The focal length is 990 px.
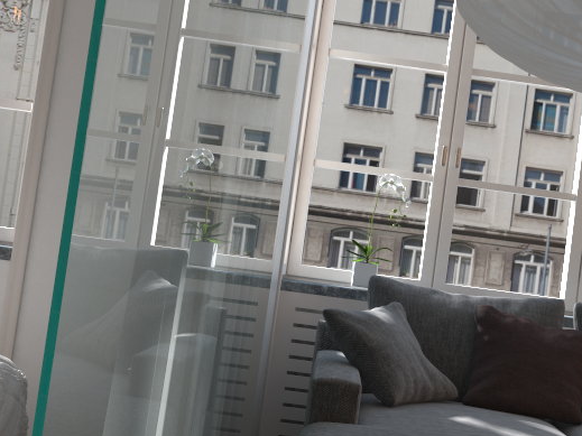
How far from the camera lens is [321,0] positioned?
4.65 m

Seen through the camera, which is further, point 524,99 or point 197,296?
point 524,99

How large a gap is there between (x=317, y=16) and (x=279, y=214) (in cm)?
134

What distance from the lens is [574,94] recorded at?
57.0 metres

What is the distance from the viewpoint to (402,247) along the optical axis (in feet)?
198

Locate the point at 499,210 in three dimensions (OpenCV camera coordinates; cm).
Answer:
(1241, -47, 5825)

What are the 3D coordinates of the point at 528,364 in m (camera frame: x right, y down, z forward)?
(0.91, 0.57, 3.75)

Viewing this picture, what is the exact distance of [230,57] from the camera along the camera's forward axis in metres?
1.72

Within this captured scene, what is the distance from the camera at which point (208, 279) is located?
1824 mm

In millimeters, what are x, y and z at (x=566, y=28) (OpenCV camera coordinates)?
(600, -413, 2116)

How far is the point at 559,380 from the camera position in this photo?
372 centimetres

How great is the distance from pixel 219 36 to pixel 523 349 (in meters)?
2.57

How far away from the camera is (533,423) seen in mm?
3497

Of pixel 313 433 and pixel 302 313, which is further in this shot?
pixel 302 313

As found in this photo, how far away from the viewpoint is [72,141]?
12.4 ft

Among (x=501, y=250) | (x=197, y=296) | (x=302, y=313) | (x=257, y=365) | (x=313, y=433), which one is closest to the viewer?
(x=197, y=296)

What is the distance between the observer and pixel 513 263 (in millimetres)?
57535

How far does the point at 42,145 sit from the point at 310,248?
5865cm

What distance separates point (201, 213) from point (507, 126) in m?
58.7

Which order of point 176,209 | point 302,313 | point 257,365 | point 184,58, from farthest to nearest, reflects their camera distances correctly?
point 302,313, point 257,365, point 176,209, point 184,58

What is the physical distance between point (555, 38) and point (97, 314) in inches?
59.8

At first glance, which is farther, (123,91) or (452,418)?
(452,418)

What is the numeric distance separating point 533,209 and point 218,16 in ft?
189
